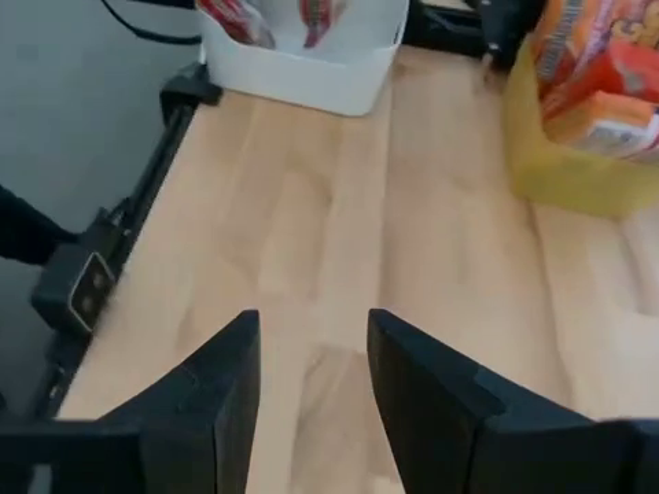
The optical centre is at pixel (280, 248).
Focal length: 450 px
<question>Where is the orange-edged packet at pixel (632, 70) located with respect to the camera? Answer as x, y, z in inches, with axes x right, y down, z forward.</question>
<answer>(10.3, -5.2, 12.8)</answer>
